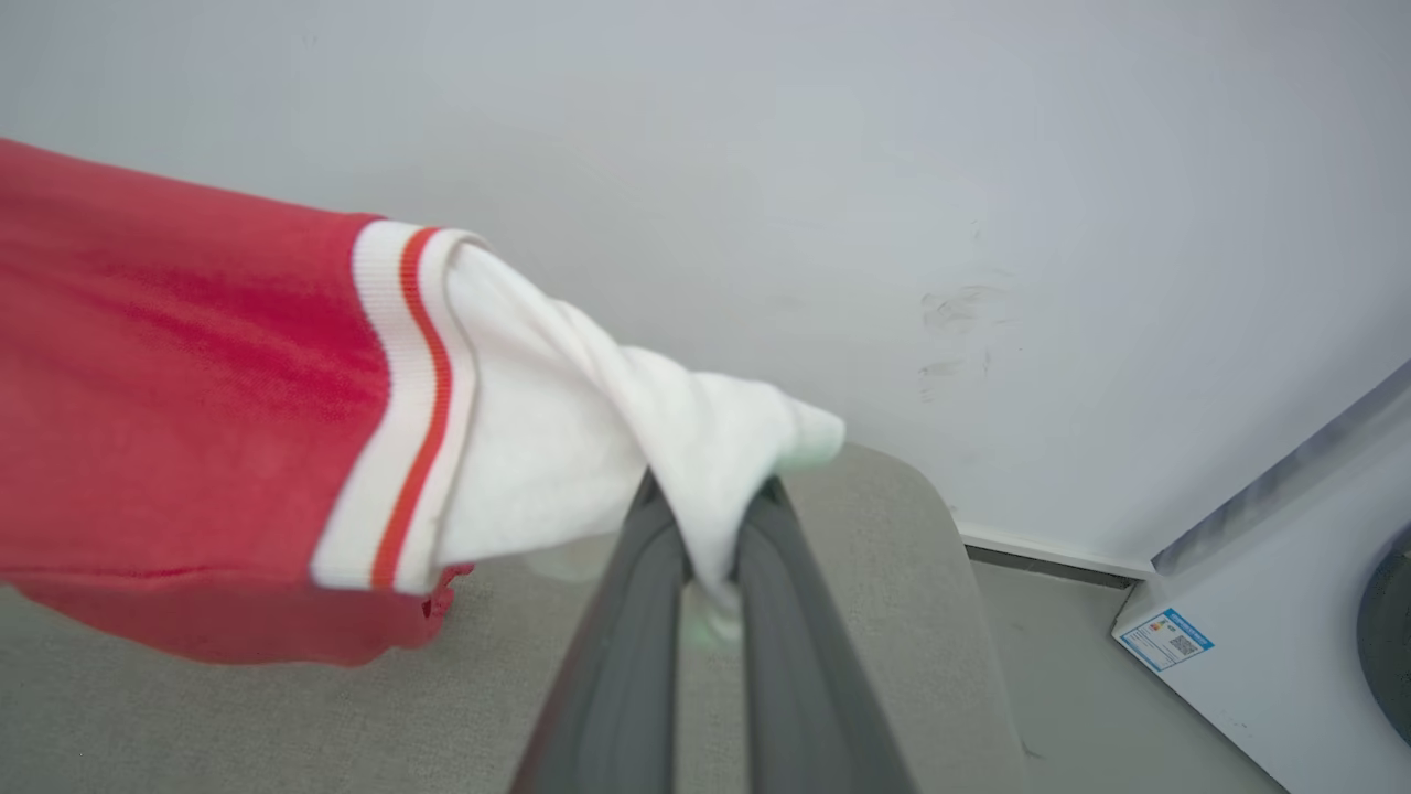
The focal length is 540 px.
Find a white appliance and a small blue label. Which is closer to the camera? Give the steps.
White appliance: pixel (1237, 624), depth ~ 70.0 cm
Small blue label: pixel (1163, 641), depth ~ 77.6 cm
Comparison: 70.0 < 77.6
Closer: white appliance
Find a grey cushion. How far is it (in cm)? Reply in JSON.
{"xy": [125, 718], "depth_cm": 28.4}
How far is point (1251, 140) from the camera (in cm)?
46.8
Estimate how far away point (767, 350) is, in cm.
68.1
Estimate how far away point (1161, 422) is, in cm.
68.5
